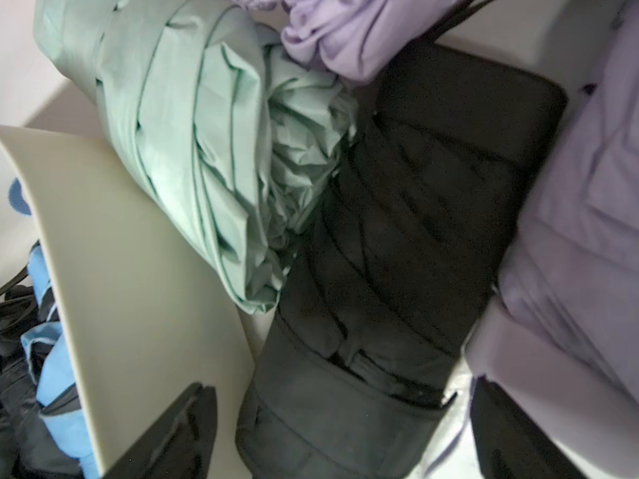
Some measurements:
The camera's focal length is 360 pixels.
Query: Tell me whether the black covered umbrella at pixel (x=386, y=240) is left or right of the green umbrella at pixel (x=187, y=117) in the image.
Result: Right.
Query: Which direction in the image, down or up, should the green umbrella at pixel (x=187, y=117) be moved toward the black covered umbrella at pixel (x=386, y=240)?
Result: Down.
